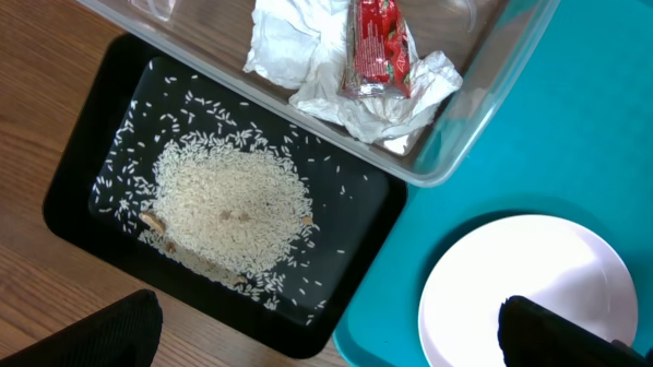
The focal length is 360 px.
Input: From the camera's point of view, is the surface at (346, 43) or the surface at (307, 293) farther away?
a) the surface at (346, 43)
b) the surface at (307, 293)
Output: b) the surface at (307, 293)
Input: Measure the straight-line distance from the surface at (327, 273) to the surface at (464, 106).
a) 0.189m
b) 0.295m
c) 0.122m
Output: a) 0.189m
Input: From this vantage point, how far off is the surface at (517, 19)?
a) 0.420m
b) 0.244m
Output: b) 0.244m
Input: Which is farther from the spot the photo was taken from, the surface at (464, 106) or the surface at (141, 249)?
a) the surface at (141, 249)
b) the surface at (464, 106)
Output: a) the surface at (141, 249)
Input: If I'm looking through this camera, how far away is the surface at (170, 356)?
a) 0.355m
b) 0.731m
Output: a) 0.355m
Input: How far away does the surface at (327, 273) sit from the point where this was shot?
a) 0.162m
b) 0.333m
Output: b) 0.333m
Input: Straight-line distance, the surface at (346, 43) to the surface at (307, 293)?
a) 0.135m
b) 0.226m
Output: b) 0.226m
Input: What distance separates the surface at (141, 249) from the surface at (517, 19)?
a) 0.257m
b) 0.530m
c) 0.369m
Output: c) 0.369m
